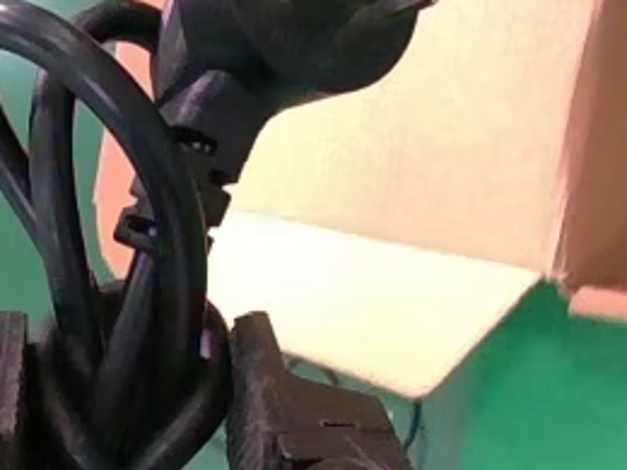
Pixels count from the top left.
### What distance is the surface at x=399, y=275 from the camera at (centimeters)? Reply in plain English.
Measured from the camera, the surface at x=399, y=275 is 37.0 centimetres away.

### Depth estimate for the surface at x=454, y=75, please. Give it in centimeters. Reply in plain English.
The camera is separated from the surface at x=454, y=75 by 36.4 centimetres.

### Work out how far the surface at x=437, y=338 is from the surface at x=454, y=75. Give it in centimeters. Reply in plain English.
A straight line from the surface at x=437, y=338 to the surface at x=454, y=75 would be 8.5 centimetres long.

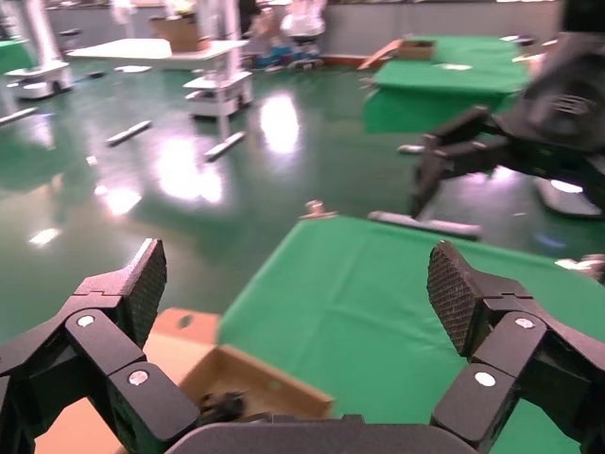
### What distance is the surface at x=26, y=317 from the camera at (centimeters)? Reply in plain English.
Measured from the camera, the surface at x=26, y=317 is 166.8 centimetres away.

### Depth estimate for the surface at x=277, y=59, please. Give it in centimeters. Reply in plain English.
The camera is separated from the surface at x=277, y=59 by 514.0 centimetres.

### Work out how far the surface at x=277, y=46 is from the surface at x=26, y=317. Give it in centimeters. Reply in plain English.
A straight line from the surface at x=277, y=46 to the surface at x=26, y=317 would be 436.5 centimetres long.

